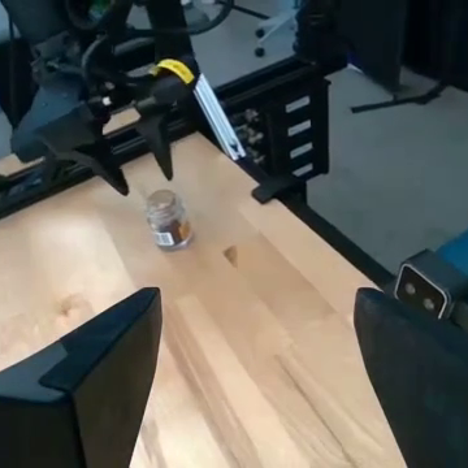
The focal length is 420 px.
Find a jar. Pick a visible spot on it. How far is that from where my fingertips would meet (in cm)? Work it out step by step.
Where the fingertips would meet: at (259, 312), depth ≈ 11.0 cm
Jar: at (167, 209), depth ≈ 42.9 cm
Ahead = object depth − fingertip depth = 42.9 − 11.0 = 31.9 cm
Right of the fingertips ≈ -6.4 cm
Down from the fingertips ≈ -4.8 cm
Straight-line distance = √(ahead² + right² + down²) = √(31.9² + (-6.4)² + (-4.8)²) = 32.9 cm
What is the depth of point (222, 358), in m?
0.350
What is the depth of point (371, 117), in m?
2.079
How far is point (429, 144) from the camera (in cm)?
182.6
